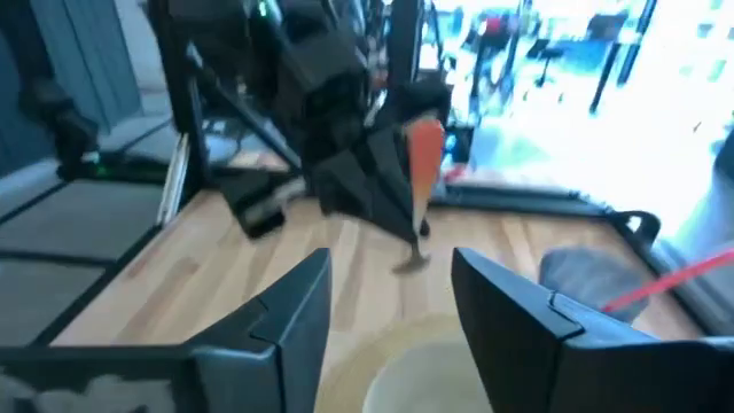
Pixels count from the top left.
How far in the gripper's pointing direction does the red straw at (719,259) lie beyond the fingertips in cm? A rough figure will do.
Approximately 8 centimeters.

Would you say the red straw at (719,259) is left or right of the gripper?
Hmm, right.

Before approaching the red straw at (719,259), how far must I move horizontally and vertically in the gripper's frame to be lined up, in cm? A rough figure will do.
The gripper should go 17 centimeters to the right and 4 centimeters down.

